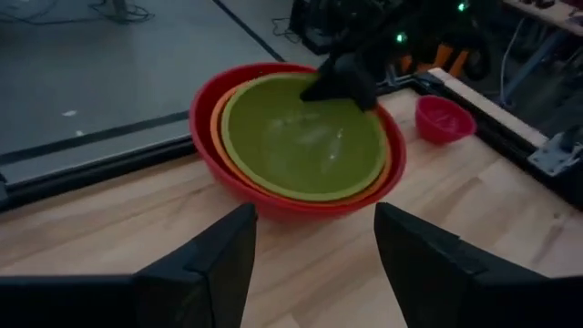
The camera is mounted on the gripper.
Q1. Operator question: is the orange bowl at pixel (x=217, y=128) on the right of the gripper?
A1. nope

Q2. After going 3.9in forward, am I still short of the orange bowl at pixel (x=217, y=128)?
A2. yep

